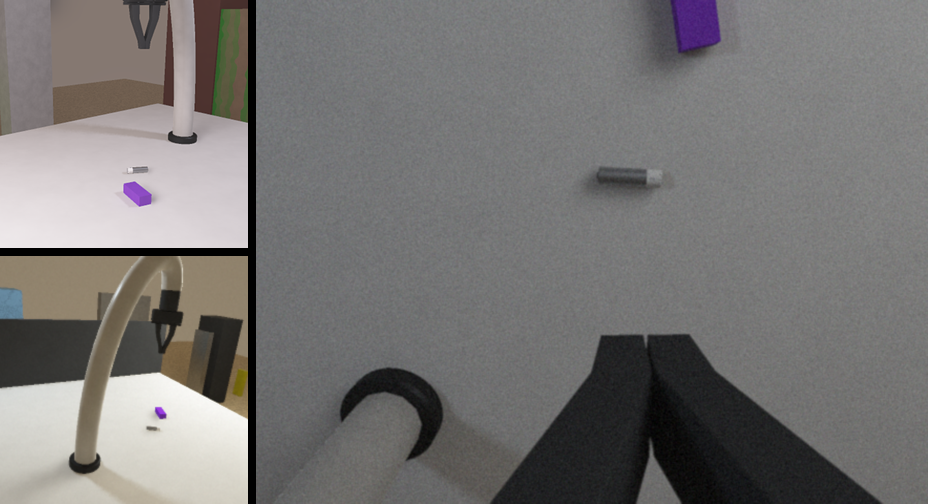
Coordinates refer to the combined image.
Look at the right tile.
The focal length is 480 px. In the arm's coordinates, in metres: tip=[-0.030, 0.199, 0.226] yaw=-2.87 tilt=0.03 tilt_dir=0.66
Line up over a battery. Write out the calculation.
Battery: pixel (630, 176)
Going straight down, the gripper lands at: (620, 186)
Gap right in the picture ≈ 0.008 m
Gap up in the picture ≈ 0.009 m
Picture right, in the arm's axes = (cos(yaw), sin(yaw)) = (cos(-2.87), sin(-2.87)) = (-0.963, -0.268)
Picture up, in the arm's axes = (-sin(yaw), cos(yaw)) = (0.268, -0.963)
Move = gap right × picture right + gap up × picture up = 0.008 × (-0.963, -0.268) + 0.009 × (0.268, -0.963) = (-0.005, -0.011) m
Target = tip + move = (-0.030, 0.199) + (-0.005, -0.011) = (-0.035, 0.188) m
Length of the move = √((-0.005)² + (-0.011)²) = 0.012 m
Lined up before moving (within 0.02 m)? 0.012 < 0.02, so yes
